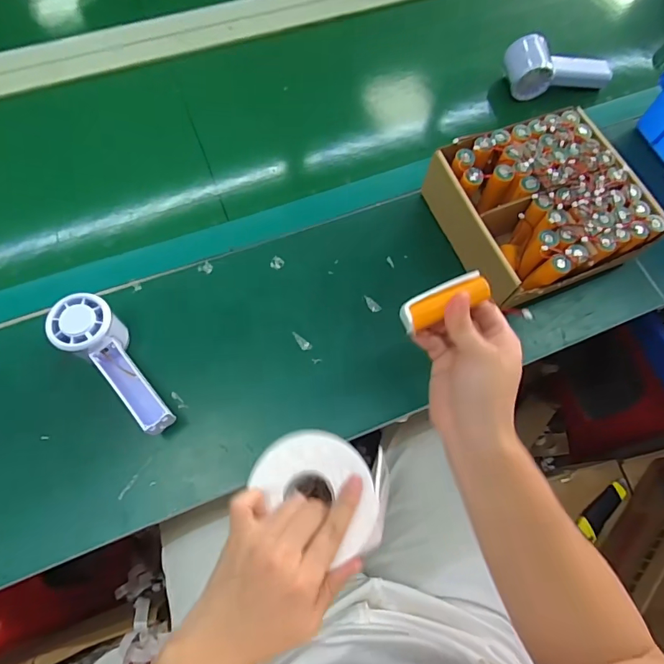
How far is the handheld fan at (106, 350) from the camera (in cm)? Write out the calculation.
Edges: (53, 305), (176, 421)
Real span: about 16.4 cm
Span in pixels = sqrt((176 - 53)^2 + (421 - 305)^2) = 169 px
Focal length: about 440 px
Distance = focal length * real span / span in pixels = 440 * 16.4 / 169 = 42.7 cm
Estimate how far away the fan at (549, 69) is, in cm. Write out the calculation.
Edges: (505, 77), (607, 61)
Real span: about 14.5 cm
Span in pixels = sqrt((607 - 505)^2 + (77 - 61)^2) = 103 px
Distance = focal length * real span / span in pixels = 440 * 14.5 / 103 = 61.9 cm
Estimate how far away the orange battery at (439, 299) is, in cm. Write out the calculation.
Edges: (402, 322), (487, 281)
Real span: about 7.6 cm
Span in pixels = sqrt((487 - 402)^2 + (322 - 281)^2) = 94 px
Distance = focal length * real span / span in pixels = 440 * 7.6 / 94 = 35.6 cm
